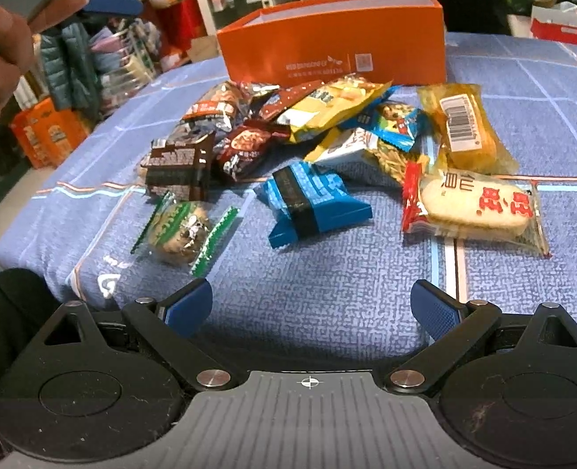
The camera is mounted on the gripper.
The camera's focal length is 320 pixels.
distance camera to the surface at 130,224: 29.5 centimeters
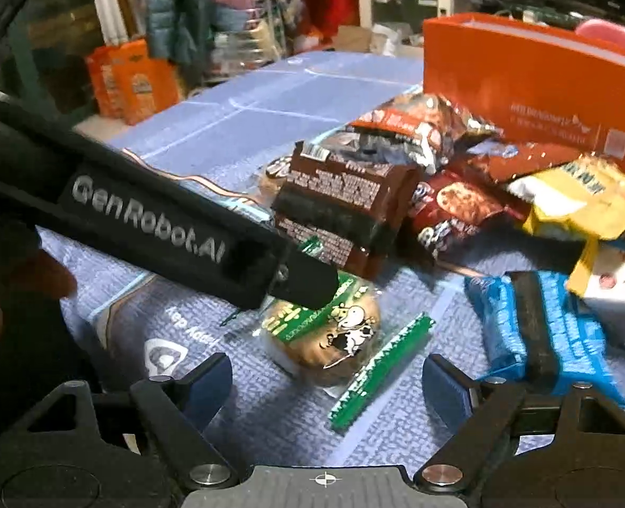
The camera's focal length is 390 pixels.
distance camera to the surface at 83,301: 21.7 centimeters
